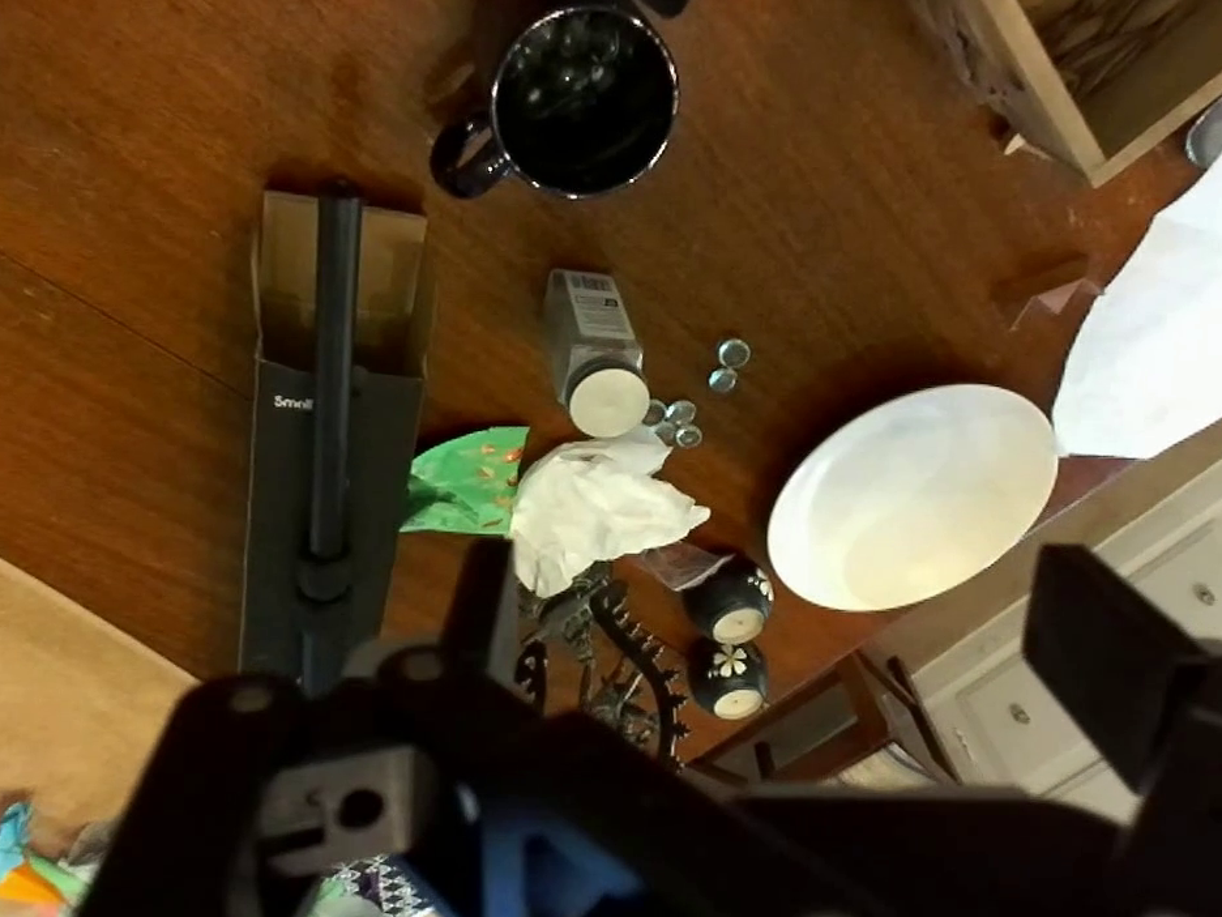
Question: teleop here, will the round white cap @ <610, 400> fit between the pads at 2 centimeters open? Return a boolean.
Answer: false

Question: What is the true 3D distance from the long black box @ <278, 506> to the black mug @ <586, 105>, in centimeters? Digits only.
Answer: 27.9

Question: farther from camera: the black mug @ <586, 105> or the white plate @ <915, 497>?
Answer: white plate

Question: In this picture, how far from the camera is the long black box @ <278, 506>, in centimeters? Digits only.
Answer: 55.1

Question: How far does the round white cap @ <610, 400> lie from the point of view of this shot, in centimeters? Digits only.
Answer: 49.4

